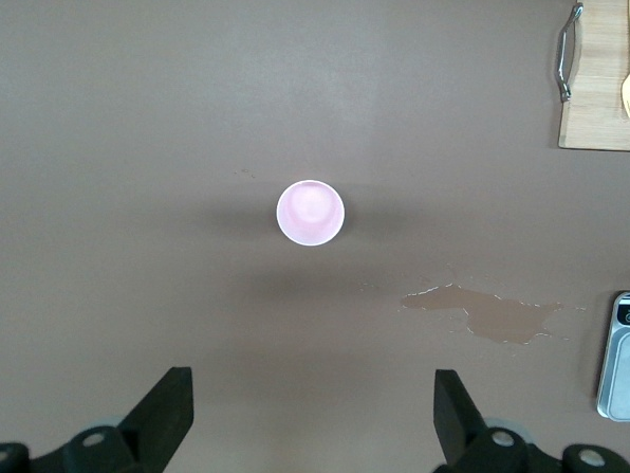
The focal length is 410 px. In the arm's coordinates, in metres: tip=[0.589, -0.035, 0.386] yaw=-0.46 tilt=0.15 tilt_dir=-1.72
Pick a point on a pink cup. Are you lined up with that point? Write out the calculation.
Pink cup: pixel (311, 211)
Where the gripper would land: (319, 204)
Error right in the picture ≈ -0.011 m
Error up in the picture ≈ -0.009 m
Picture right, in the arm's axes = (cos(yaw), sin(yaw)) = (cos(-0.46), sin(-0.46)) = (0.896, -0.444)
Picture up, in the arm's axes = (-sin(yaw), cos(yaw)) = (0.444, 0.896)
Move = error right * picture right + error up * picture up = -0.011 * (0.896, -0.444) + (-0.009) * (0.444, 0.896) = (-0.014, -0.003) m
New position = tip + move = (0.589, -0.035) + (-0.014, -0.003) = (0.575, -0.038) m
Length of the move = sqrt((-0.014)^2 + (-0.003)^2) = 0.014 m
Lined up (within 0.02 m)? 0.014 < 0.02, so yes
